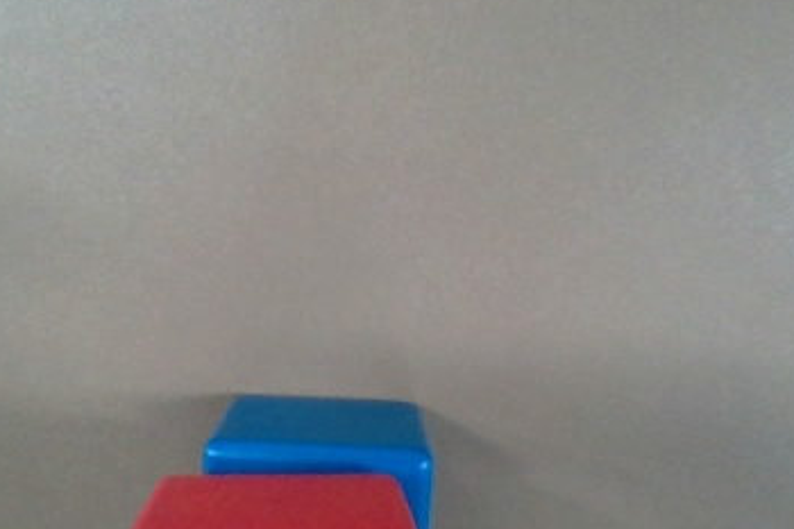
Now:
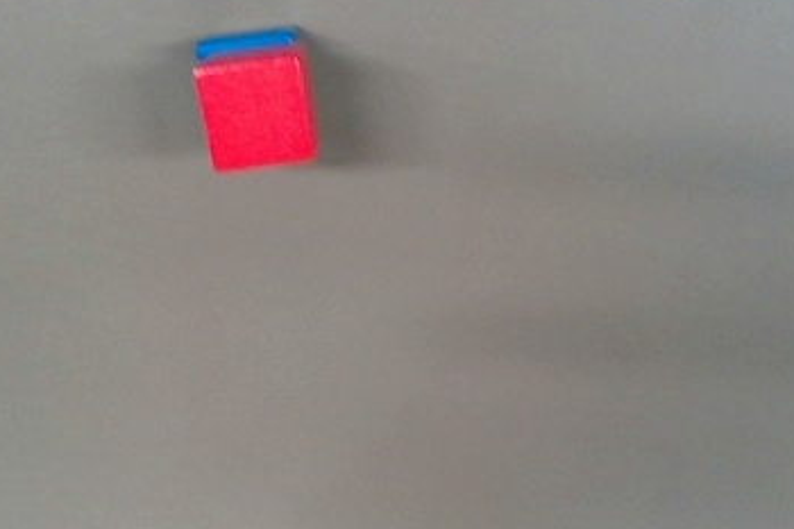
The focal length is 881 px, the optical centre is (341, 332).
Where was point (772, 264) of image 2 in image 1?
out of view
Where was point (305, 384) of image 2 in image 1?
out of view
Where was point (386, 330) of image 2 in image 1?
out of view
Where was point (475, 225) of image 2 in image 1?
out of view
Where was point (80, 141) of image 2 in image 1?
out of view
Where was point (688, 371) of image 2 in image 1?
out of view
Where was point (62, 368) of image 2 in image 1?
out of view
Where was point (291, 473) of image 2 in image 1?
out of view
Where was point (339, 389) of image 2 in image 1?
out of view
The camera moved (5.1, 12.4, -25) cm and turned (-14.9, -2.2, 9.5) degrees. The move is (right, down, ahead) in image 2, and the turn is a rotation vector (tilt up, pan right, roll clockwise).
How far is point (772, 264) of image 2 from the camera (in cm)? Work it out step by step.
Match in image 1: out of view, so can't triangulate
Depth ≈ 53.4 cm
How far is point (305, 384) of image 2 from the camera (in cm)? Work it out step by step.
Match in image 1: out of view, so can't triangulate
Depth ≈ 56.9 cm
